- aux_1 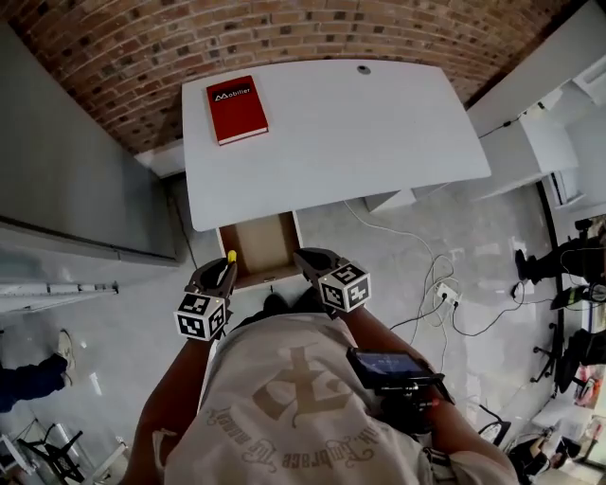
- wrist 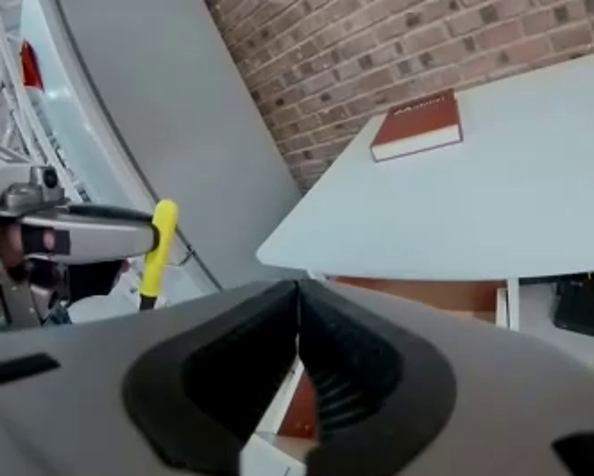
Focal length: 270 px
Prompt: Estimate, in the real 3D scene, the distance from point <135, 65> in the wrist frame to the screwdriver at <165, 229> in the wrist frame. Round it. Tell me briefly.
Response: ~0.65 m

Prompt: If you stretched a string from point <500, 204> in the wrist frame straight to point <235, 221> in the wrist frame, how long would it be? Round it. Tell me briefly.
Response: approx 0.72 m

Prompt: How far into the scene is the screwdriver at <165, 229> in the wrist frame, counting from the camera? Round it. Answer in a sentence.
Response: The depth is 0.21 m.

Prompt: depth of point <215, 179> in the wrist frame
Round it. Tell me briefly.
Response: 0.79 m, roughly.

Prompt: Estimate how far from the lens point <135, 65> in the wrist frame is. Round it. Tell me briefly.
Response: Depth: 0.56 m.

